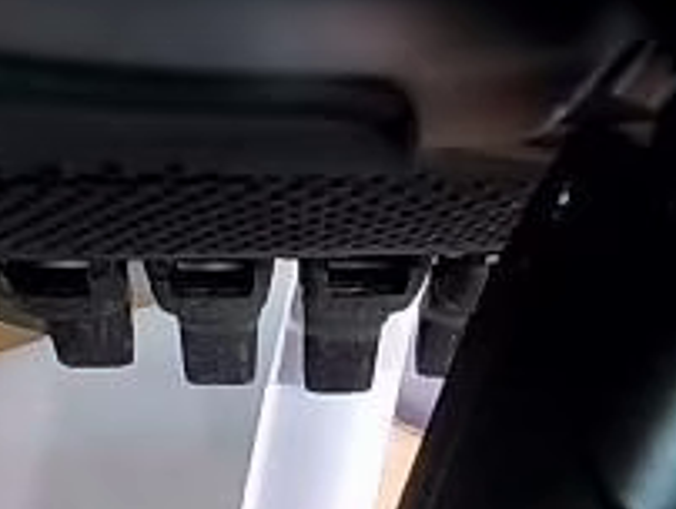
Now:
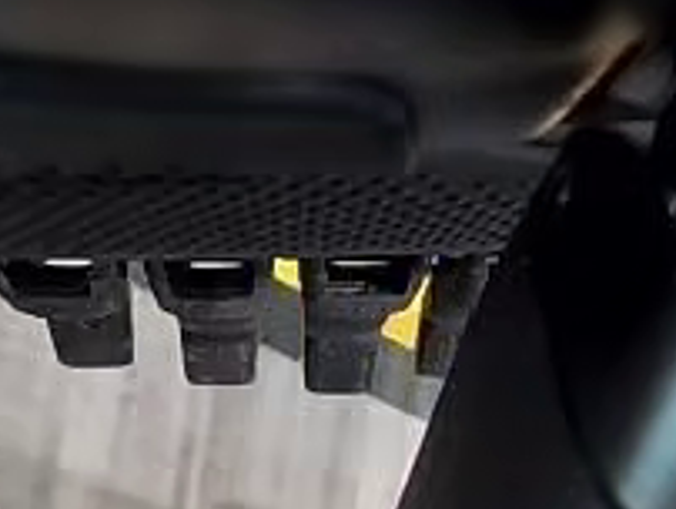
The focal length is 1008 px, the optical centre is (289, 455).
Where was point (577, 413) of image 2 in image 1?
on the gripper
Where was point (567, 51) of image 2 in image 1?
on the gripper
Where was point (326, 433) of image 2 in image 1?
hidden
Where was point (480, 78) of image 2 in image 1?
on the gripper
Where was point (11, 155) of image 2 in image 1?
on the gripper
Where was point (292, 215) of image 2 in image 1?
on the gripper
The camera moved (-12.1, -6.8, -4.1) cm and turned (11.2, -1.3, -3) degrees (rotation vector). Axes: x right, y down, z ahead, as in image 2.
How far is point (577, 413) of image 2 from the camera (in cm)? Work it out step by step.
Same point in image 1: it moves with the camera, so can't triangulate
Estimated depth ≈ 5.5 cm
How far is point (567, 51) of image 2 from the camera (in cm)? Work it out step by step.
Same point in image 1: it moves with the camera, so can't triangulate
Estimated depth ≈ 5.3 cm
